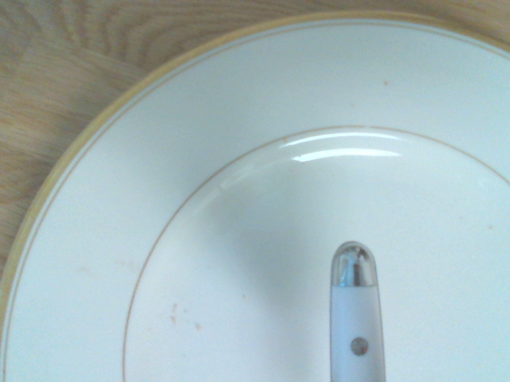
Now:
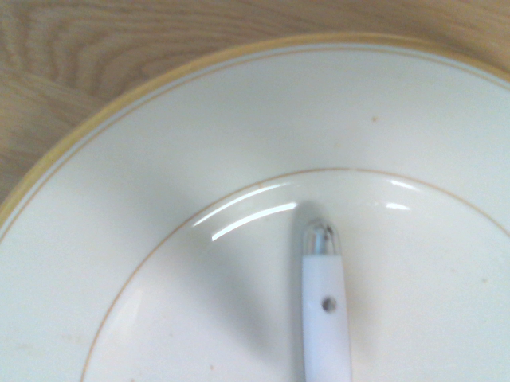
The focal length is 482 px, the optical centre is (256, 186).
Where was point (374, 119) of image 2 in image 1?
[386, 81]
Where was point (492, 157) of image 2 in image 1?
[494, 115]
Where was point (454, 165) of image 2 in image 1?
[460, 122]
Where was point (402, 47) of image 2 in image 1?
[411, 17]
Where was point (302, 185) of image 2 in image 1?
[322, 141]
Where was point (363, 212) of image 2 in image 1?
[377, 165]
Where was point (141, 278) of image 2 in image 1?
[180, 220]
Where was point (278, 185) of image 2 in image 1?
[301, 141]
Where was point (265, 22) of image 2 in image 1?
[290, 3]
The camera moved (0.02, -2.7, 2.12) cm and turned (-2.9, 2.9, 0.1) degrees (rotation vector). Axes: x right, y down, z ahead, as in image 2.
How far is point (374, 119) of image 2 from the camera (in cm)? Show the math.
Match in image 1: (386, 81)
Lens distortion: small
Corrected for the turn = (386, 81) rotated by (2.9, -2.9, -0.1) degrees = (361, 56)
Disparity in y = 56 - 119 = -63 px
Pixels from centre = 56 - 186 = -130 px
Depth = (focal length * move down - pixels from centre * move ahead) / disparity = (482 * (-2.7) - (-130) * 2.12) / (-63) = (-1301.4 - (-275.6)) / (-63) = -1025.8 / (-63) = 16.3 cm
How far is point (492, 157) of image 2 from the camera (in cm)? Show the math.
Match in image 1: (494, 115)
Lens distortion: small
Corrected for the turn = (494, 115) rotated by (2.9, -2.9, -0.1) degrees = (466, 91)
Disparity in y = 91 - 157 = -66 px
Pixels from centre = 91 - 186 = -95 px
Depth = (focal length * move down - pixels from centre * move ahead) / disparity = (482 * (-2.7) - (-95) * 2.12) / (-66) = (-1301.4 - (-201.4)) / (-66) = -1100 / (-66) = 16.7 cm
